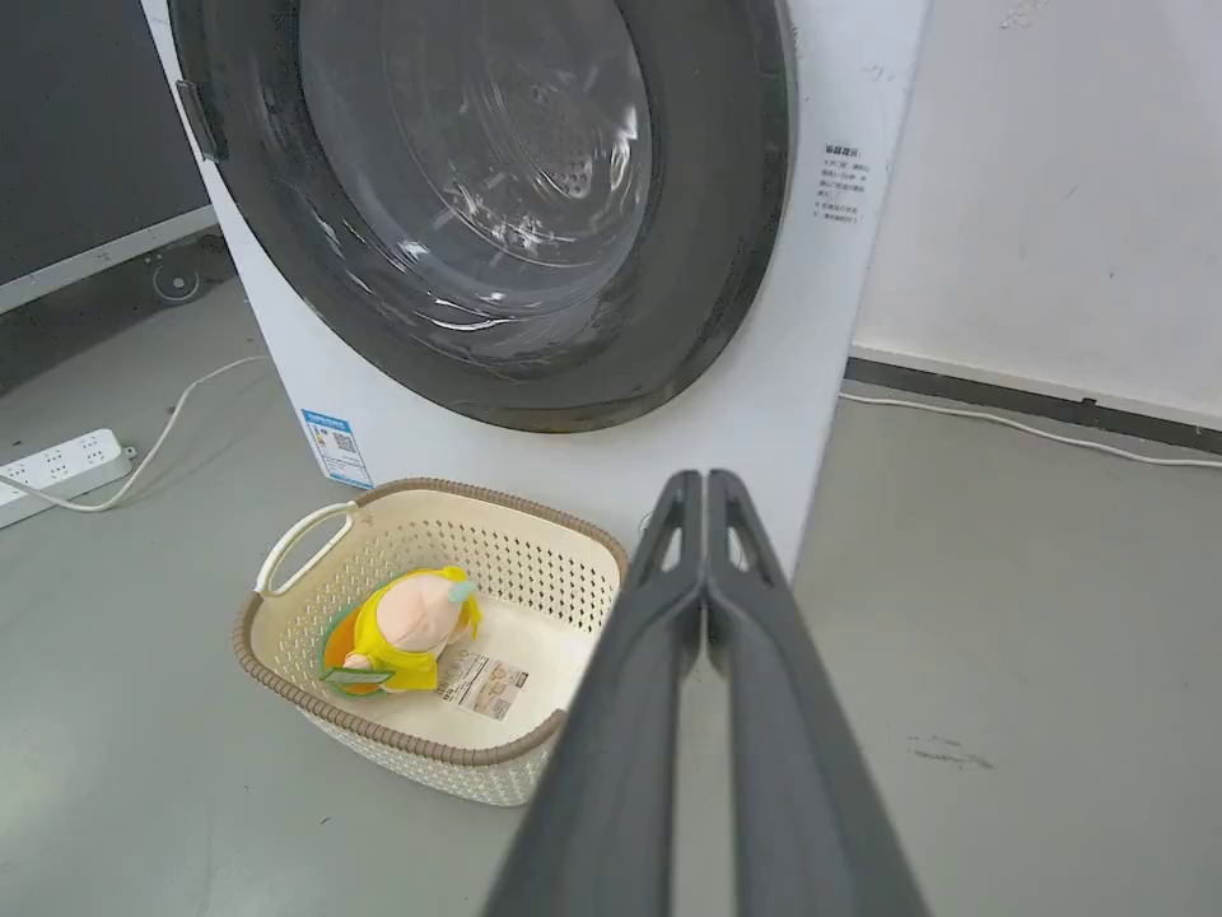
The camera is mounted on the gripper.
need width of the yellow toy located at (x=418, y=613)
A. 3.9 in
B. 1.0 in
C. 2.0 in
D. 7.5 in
A
